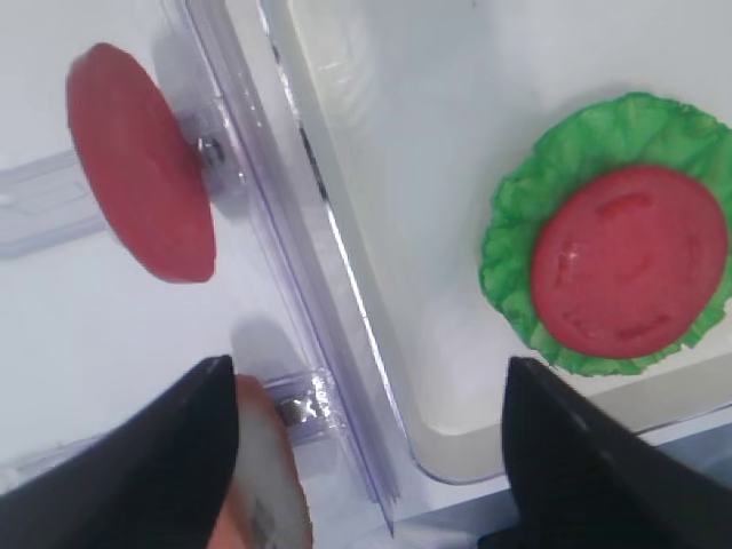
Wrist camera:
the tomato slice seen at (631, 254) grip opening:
8.4 centimetres.
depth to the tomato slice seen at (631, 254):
22.7 centimetres.
